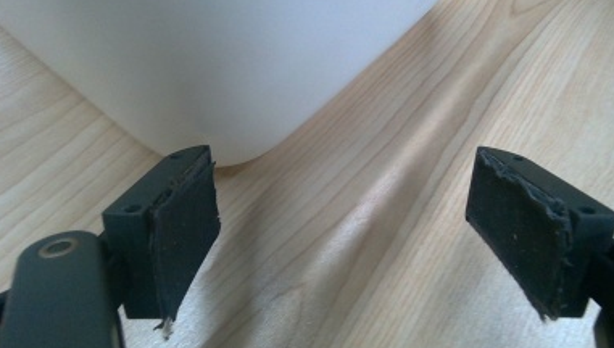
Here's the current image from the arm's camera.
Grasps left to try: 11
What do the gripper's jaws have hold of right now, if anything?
Nothing, the jaws are open.

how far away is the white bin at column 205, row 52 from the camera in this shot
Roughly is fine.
8 centimetres

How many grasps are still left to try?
There are 11 grasps left to try.

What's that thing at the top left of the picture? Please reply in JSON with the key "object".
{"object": "a smooth white container-like object with a rounded corner"}

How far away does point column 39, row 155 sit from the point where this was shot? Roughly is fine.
13 centimetres

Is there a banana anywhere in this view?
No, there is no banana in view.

